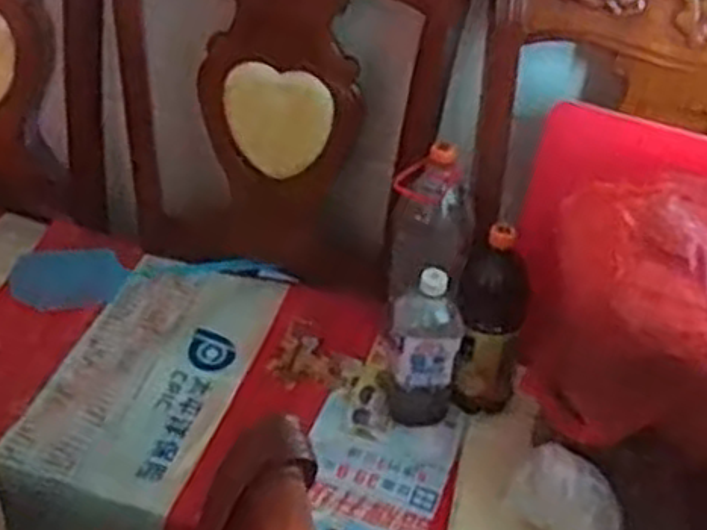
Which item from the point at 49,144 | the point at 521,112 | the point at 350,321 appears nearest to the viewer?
the point at 521,112

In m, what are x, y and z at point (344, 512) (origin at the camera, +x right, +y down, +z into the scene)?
(-0.011, 0.292, 1.139)

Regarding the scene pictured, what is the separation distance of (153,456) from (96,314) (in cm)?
27.5

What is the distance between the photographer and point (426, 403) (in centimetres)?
126.4

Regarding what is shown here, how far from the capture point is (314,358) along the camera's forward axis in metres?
1.325

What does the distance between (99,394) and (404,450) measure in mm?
404

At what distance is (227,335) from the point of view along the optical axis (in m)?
1.343

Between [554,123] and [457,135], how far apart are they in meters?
0.122

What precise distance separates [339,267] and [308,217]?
0.283ft

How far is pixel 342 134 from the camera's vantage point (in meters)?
1.310

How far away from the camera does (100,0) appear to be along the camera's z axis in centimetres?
129.1

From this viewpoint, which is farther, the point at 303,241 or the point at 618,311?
the point at 303,241

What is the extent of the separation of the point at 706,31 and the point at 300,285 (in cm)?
65.2

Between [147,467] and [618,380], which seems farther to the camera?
[147,467]

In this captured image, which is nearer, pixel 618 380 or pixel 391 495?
pixel 618 380

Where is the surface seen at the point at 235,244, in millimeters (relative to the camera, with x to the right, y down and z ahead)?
(-183, -32, 1490)

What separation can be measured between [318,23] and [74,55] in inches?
13.97

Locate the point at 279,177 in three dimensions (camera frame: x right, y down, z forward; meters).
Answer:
(-0.107, -0.125, 1.384)

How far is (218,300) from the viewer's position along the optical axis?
1389 mm

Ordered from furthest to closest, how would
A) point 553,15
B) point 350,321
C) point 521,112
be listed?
point 350,321 > point 521,112 > point 553,15

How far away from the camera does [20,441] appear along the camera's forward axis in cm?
117.1

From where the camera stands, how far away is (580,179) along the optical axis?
1.161 m

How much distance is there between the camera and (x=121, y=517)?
1168 millimetres
